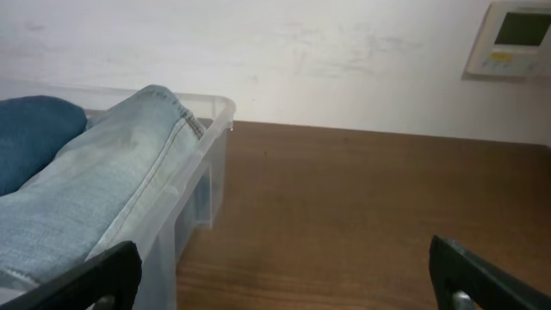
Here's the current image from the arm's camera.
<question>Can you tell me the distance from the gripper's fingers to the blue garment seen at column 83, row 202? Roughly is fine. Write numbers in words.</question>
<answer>sixteen centimetres</answer>
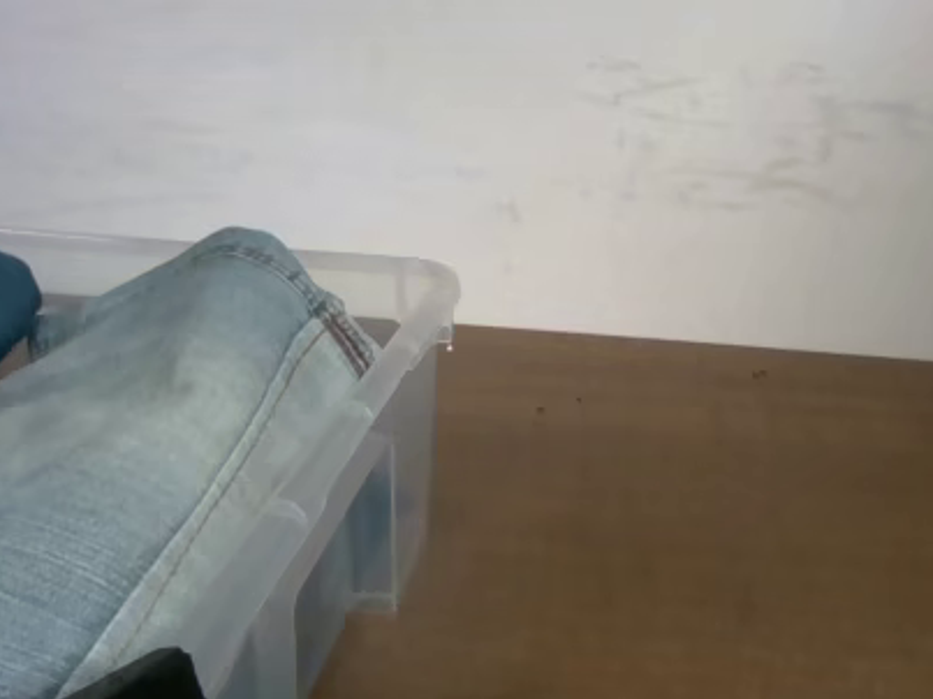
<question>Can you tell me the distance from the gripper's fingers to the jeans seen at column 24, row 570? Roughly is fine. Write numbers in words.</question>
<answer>sixteen centimetres</answer>
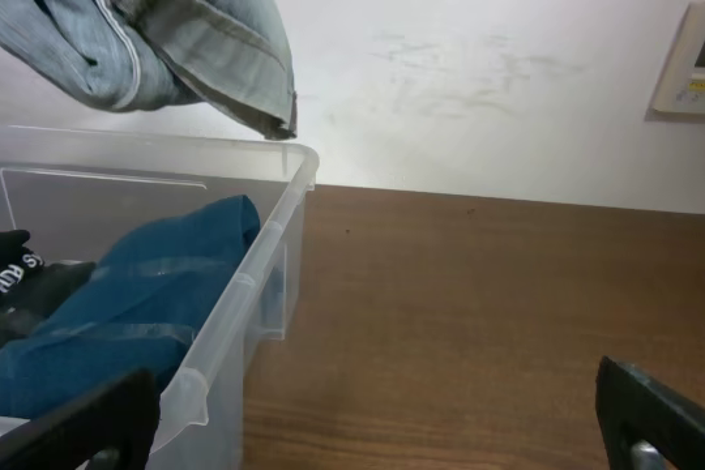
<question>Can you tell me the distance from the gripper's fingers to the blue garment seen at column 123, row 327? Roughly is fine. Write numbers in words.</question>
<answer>twenty-one centimetres</answer>
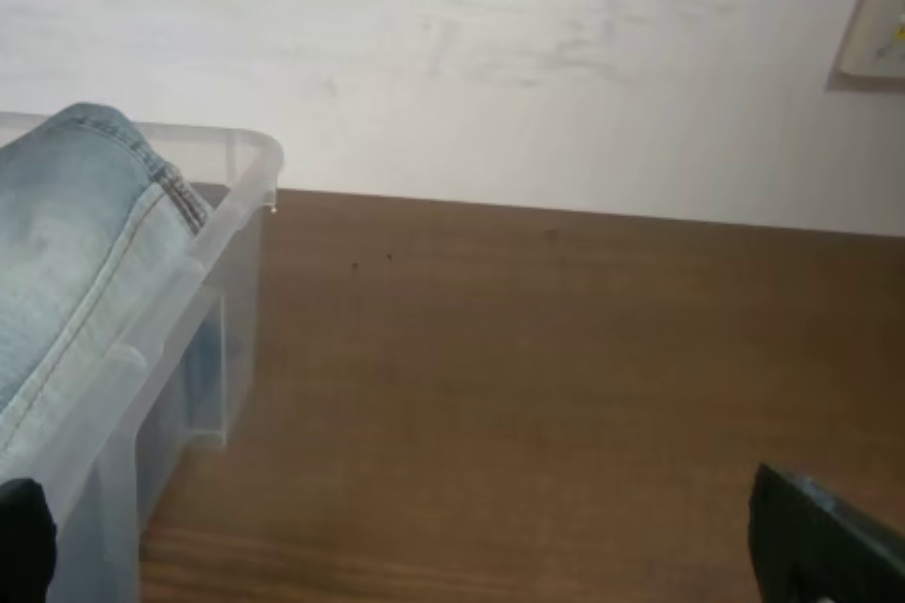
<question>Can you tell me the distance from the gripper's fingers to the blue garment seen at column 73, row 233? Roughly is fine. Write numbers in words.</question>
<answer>nineteen centimetres</answer>
